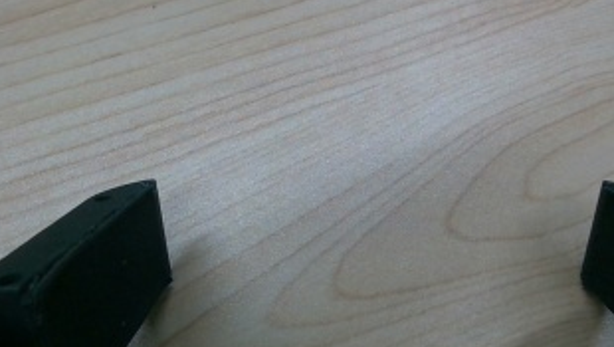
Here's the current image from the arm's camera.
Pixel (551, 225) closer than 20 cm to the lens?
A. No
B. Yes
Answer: B.
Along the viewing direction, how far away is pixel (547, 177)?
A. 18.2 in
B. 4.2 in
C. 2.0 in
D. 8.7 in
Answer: B.
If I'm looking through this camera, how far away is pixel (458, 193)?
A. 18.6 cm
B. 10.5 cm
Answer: B.
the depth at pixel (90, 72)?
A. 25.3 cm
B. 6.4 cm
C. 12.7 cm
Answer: C.
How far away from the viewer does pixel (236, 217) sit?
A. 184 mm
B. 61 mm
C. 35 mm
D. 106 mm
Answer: D.
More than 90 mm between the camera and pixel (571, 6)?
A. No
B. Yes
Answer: B.
